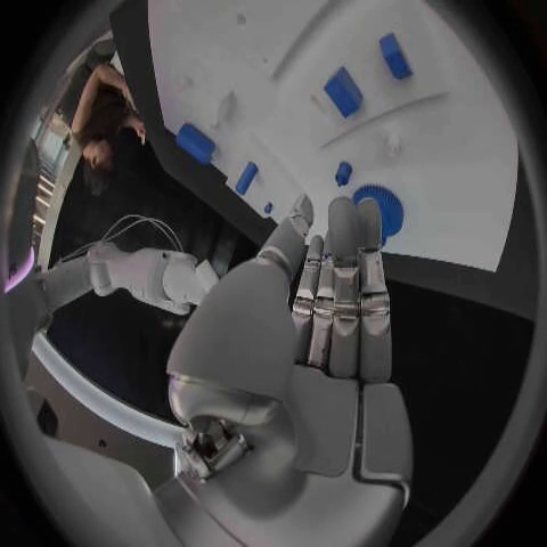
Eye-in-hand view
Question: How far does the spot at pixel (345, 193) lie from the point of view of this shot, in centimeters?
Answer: 16.6

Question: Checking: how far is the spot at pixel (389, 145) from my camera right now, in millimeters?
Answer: 89

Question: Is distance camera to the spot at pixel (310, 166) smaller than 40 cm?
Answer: yes

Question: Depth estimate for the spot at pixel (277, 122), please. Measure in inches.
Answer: 5.1

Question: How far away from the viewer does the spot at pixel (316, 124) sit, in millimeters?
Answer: 109

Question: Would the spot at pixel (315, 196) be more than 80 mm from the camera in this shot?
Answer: yes

